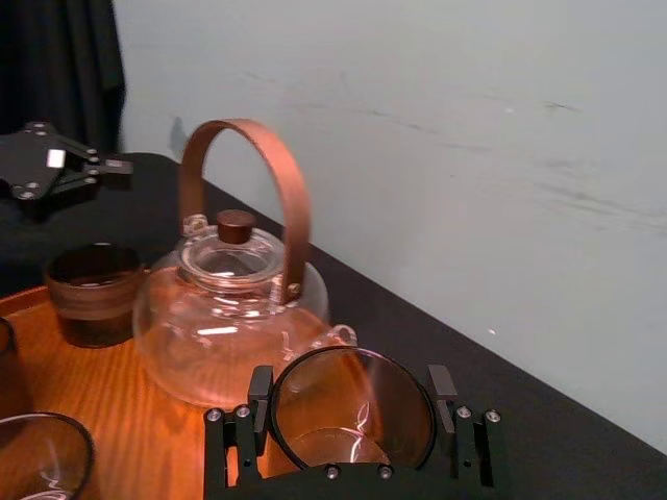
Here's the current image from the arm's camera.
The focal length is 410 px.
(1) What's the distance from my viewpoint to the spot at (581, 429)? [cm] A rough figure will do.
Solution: It's roughly 32 cm from the lens.
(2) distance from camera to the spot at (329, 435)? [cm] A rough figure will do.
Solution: Roughly 20 cm from the viewpoint.
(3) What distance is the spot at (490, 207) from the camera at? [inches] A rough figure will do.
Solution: I'd say 15 in.
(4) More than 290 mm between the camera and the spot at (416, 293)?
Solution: Yes
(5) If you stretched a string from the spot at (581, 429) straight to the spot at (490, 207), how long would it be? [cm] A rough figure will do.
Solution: Roughly 20 cm.
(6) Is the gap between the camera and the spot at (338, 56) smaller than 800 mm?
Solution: Yes
